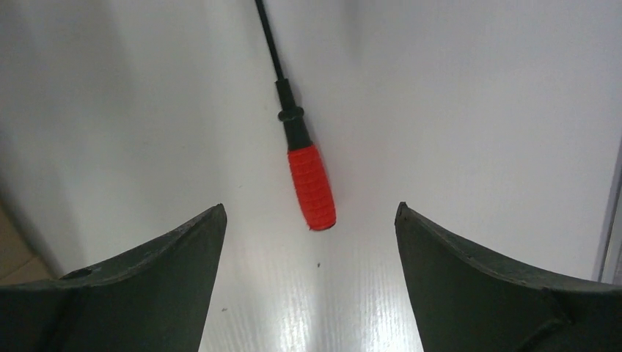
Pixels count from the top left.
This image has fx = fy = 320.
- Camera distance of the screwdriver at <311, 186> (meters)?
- Around 0.208 m
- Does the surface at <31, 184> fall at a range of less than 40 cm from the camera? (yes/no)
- Yes
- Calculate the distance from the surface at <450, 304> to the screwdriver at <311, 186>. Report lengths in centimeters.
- Around 12.9 cm
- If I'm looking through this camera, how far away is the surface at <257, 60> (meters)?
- Around 0.202 m
